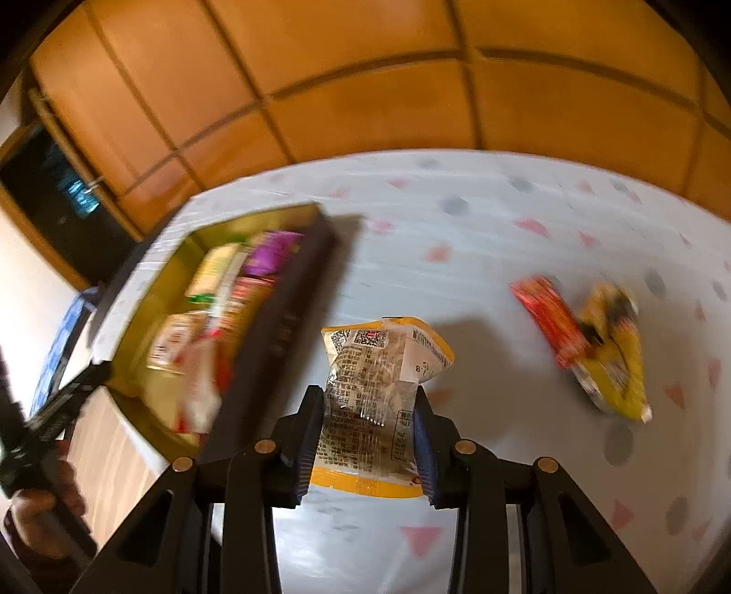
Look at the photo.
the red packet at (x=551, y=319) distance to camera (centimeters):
17
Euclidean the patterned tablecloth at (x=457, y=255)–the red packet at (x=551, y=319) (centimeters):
11
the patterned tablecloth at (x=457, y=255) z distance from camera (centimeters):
24
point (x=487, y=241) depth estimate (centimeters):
24
